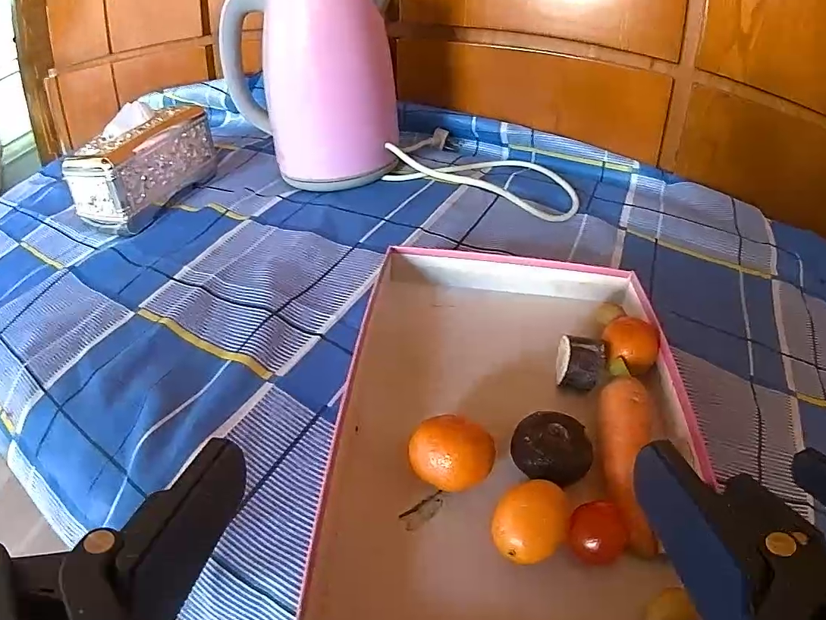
6 cm wide hole, the orange at <452, 451> pass or not
Reply YES or NO. Answer: YES
Where along the depth axis is the pink kettle, counting from the camera (centimetres)? Roughly is fine. Answer: 41 cm
Which one's nearer, the tomato at <595, 524> or the carrot at <625, 410>? Answer: The tomato
Which of the blue checked cloth at <98, 356> or the orange at <452, 451> is the shorter distance from the camera? Answer: The orange
